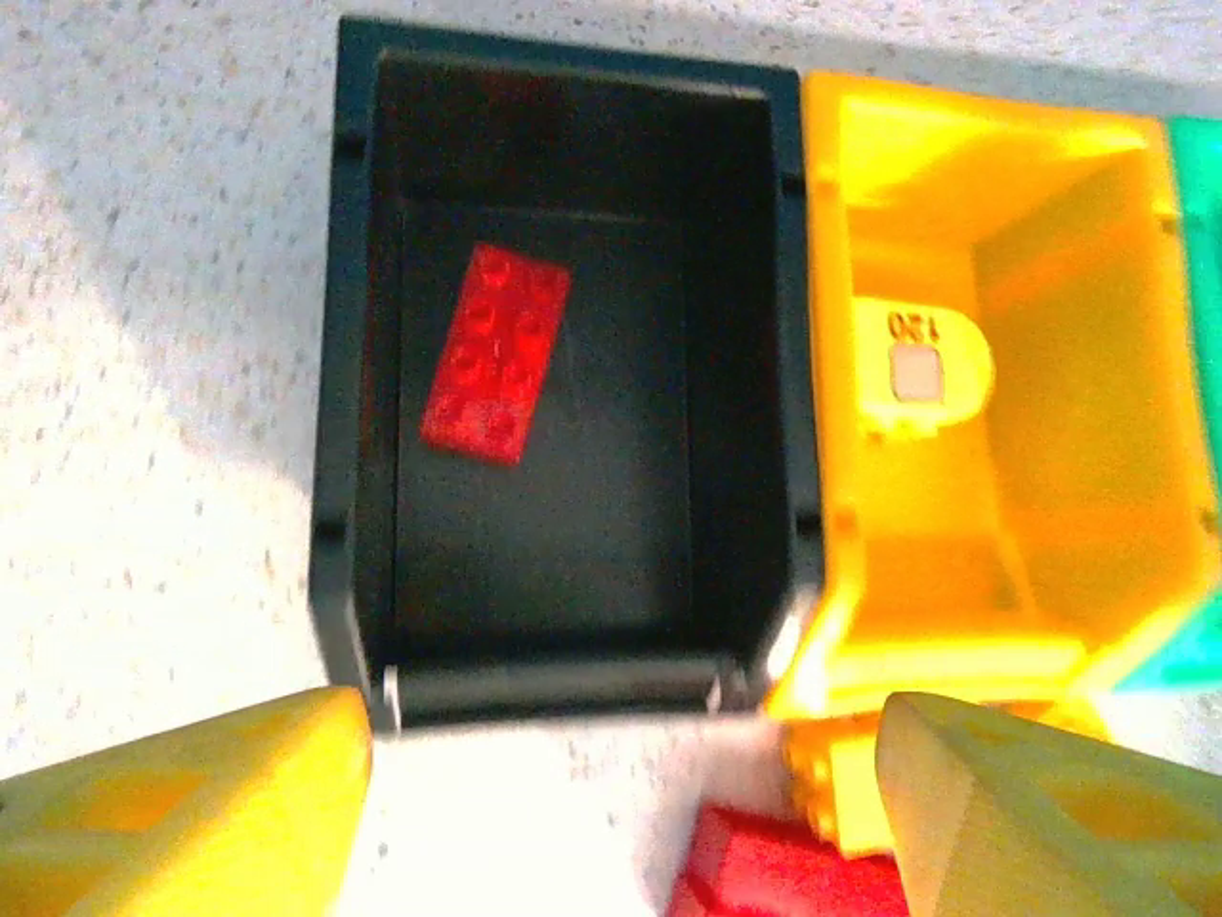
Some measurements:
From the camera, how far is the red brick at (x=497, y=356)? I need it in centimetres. 22.7cm.
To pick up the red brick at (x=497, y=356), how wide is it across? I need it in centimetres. 3.1cm.
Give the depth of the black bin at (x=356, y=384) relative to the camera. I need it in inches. 6.6in.
